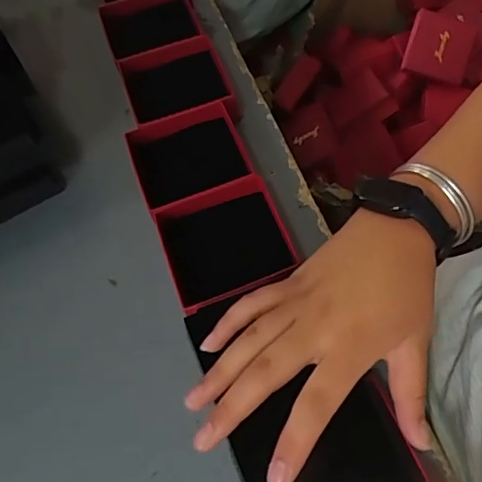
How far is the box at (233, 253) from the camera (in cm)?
39.6
